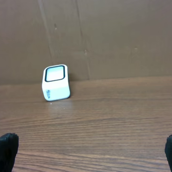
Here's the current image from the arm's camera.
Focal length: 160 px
Operator: The white scanner seen at (56, 83) is how far from the camera? Reply in plain English.
Robot: From the viewpoint of this photo, the white scanner seen at (56, 83) is 20.1 in away.
Operator: Which sits in front relative to the camera, the spot at (43, 7) or the spot at (59, 138)? Reply in plain English.
Robot: Of the spot at (59, 138) and the spot at (43, 7), the one nearer the lens is the spot at (59, 138).
Operator: i need the depth for the spot at (133, 122)
Reply in plain English.
Robot: Seen from the camera, the spot at (133, 122) lies at a depth of 14.7 in.
Operator: the spot at (149, 132) further from lens than the spot at (118, 56)
Robot: no
Operator: what is distance of the spot at (13, 113) to the camera
Reply in plain English.
Robot: The distance from the camera to the spot at (13, 113) is 19.9 in.
